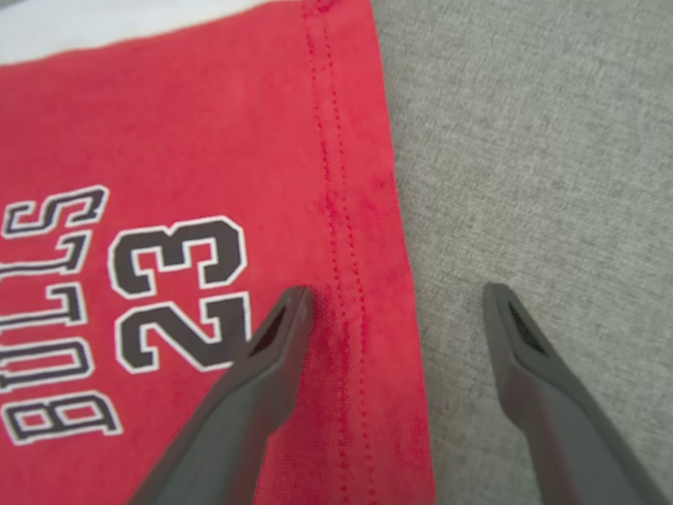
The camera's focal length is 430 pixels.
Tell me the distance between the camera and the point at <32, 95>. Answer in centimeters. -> It's about 13.1 cm away.
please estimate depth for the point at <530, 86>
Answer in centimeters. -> About 11.5 cm from the camera.
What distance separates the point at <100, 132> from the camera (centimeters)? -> Close to 12.3 cm.
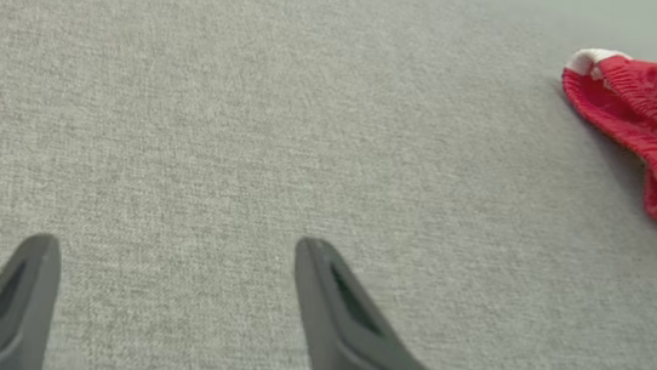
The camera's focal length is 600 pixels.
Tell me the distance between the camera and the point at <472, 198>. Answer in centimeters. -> It's about 24.3 cm away.
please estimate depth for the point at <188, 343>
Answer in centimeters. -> About 14.5 cm from the camera.
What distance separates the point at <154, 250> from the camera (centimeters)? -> Close to 15.7 cm.
